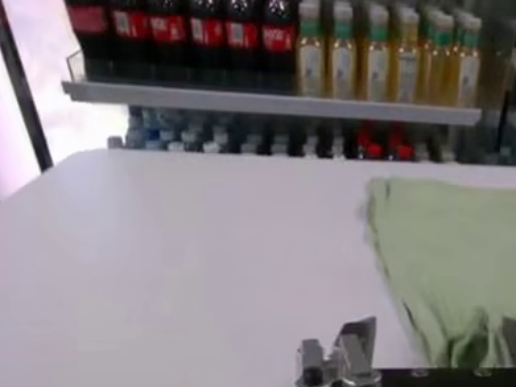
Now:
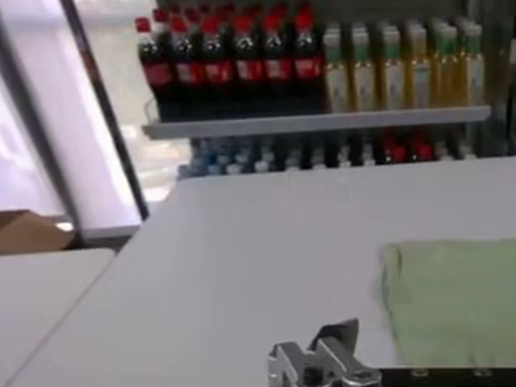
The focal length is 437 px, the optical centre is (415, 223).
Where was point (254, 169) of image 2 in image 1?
[201, 150]
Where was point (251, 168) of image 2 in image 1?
[198, 148]
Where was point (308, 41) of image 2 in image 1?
[280, 8]
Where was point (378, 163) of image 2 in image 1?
[349, 158]
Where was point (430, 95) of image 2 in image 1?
[416, 90]
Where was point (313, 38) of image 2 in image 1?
[287, 6]
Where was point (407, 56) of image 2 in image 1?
[394, 41]
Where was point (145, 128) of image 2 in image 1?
[67, 86]
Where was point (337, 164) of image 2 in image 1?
[301, 155]
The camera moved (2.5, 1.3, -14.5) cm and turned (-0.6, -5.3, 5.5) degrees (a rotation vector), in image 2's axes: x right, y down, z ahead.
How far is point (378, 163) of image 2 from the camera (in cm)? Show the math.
Match in image 1: (349, 158)
Lens distortion: small
Without the rotation = (349, 158) rotated by (0.6, 5.3, -5.5) degrees = (384, 159)
Shift in x = 384 − 378 = 6 px, too small to triangulate
Depth by eye ≈ 125.2 cm
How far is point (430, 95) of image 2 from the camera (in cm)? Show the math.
Match in image 1: (416, 90)
Lens distortion: small
Without the rotation = (416, 90) rotated by (0.6, 5.3, -5.5) degrees = (443, 83)
Shift in x = 443 − 430 = 13 px
Pixels from centre = 443 − 415 = 28 px
Depth = (focal length × move right − pixels from centre × move ahead) / shift = (437 × 2.5 − 28 × (-14.5)) / 13 = (1092.5 − (-406)) / 13 = 1498.5 / 13 = 115.3 cm
